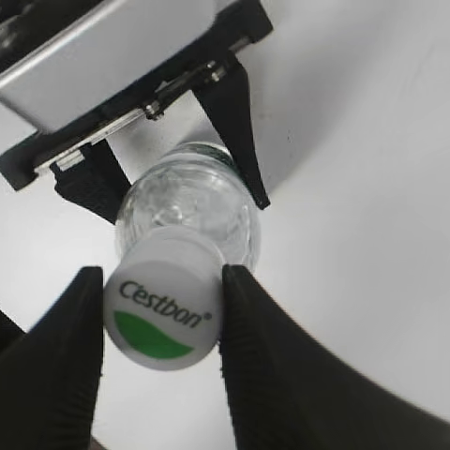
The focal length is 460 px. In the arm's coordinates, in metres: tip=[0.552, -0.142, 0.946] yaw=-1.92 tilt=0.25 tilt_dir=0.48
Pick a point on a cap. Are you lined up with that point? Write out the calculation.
Cap: at (162, 312)
Spot straight below the gripper: (164, 303)
Gap right in the picture ≈ 0.002 m
Gap up in the picture ≈ 0.006 m
Picture right, in the arm's axes = (cos(yaw), sin(yaw)) = (cos(-1.92), sin(-1.92)) = (-0.342, -0.940)
Picture up, in the arm's axes = (-sin(yaw), cos(yaw)) = (0.940, -0.342)
Move = gap right * picture right + gap up * picture up = 0.002 * (-0.342, -0.940) + 0.006 * (0.940, -0.342) = (0.005, -0.004) m
New position = tip + move = (0.552, -0.142) + (0.005, -0.004) = (0.557, -0.146) m
Length of the move = sqrt(0.005^2 + (-0.004)^2) = 0.006 m
Lined up (within 0.02 m)? 0.006 < 0.02, so yes
